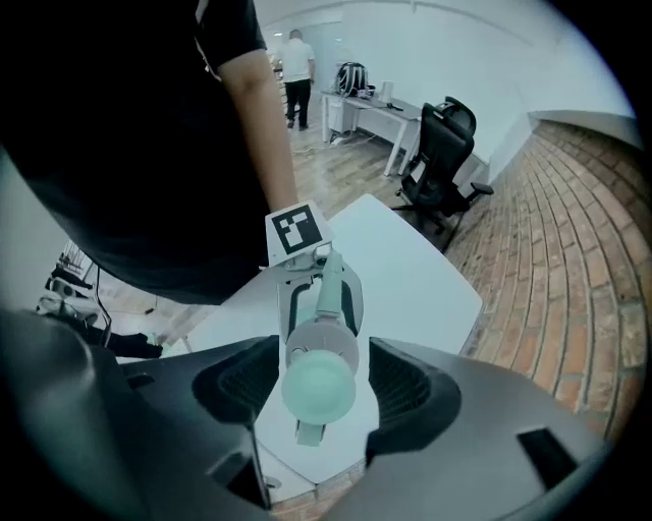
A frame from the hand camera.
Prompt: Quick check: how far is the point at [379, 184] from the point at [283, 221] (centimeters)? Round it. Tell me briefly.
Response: Just about 184 cm.

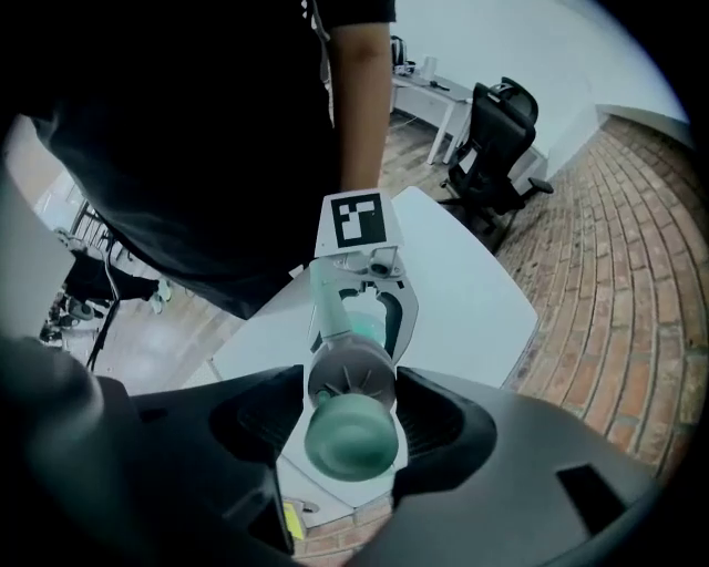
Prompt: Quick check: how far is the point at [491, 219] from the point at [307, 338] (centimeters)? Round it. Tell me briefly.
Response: Just about 176 cm.

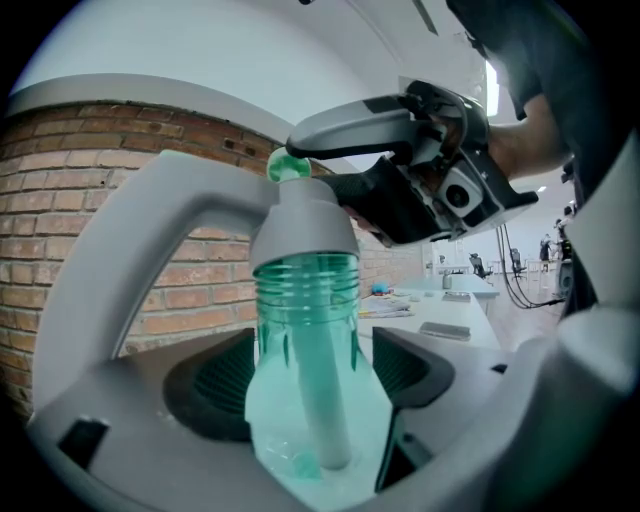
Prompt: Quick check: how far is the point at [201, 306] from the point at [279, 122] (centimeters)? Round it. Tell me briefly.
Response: Just about 58 cm.

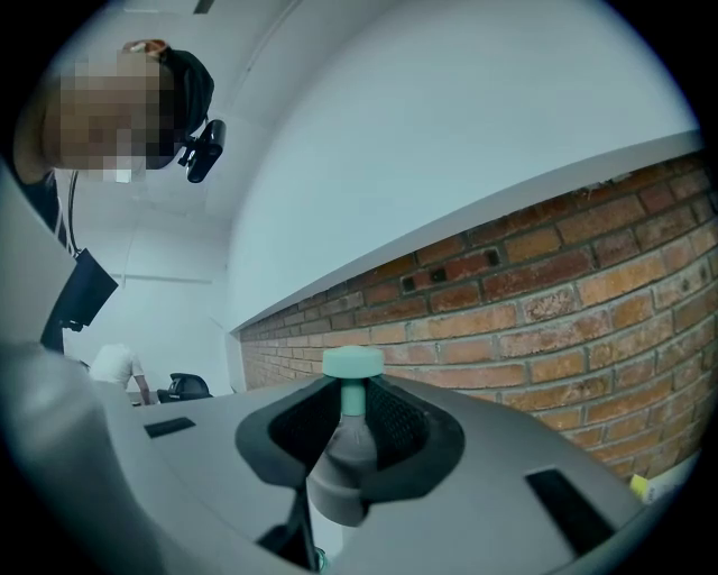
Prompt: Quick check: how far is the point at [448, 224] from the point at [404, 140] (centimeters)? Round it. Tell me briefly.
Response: Just about 19 cm.

